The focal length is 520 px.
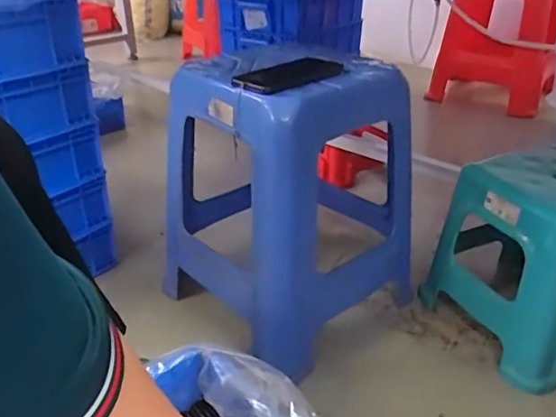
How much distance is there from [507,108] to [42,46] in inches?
58.96

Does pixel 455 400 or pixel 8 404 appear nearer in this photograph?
pixel 8 404

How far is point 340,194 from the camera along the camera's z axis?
1010 millimetres

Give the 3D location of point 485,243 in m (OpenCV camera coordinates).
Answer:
(0.382, 0.064, 0.956)

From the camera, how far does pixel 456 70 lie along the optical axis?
73.77 inches

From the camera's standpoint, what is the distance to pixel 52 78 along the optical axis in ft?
2.857

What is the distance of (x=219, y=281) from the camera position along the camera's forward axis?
859 millimetres

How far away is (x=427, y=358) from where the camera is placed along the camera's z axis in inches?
32.85

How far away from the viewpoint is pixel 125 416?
251mm

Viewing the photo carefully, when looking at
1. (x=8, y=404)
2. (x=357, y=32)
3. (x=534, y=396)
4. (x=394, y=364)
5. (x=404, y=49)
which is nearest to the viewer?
(x=8, y=404)

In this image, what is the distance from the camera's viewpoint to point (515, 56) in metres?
1.556

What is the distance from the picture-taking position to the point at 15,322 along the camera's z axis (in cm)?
23.4

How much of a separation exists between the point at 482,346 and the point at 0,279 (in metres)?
0.804

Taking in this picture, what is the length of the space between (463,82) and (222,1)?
90.5cm

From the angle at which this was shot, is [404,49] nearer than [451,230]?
No

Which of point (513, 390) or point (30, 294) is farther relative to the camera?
point (513, 390)

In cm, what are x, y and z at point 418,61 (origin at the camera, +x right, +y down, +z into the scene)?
(60.6, -63.3, 223.8)

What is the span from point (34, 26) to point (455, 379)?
850mm

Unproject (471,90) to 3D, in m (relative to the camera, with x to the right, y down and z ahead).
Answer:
(0.696, -0.423, 1.860)

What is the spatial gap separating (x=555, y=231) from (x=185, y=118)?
56.3 centimetres

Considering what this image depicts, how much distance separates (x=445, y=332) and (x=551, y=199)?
0.291 m

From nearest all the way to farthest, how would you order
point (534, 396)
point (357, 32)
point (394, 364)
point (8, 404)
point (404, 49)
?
point (8, 404) < point (534, 396) < point (394, 364) < point (357, 32) < point (404, 49)

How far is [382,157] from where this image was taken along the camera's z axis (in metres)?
1.196
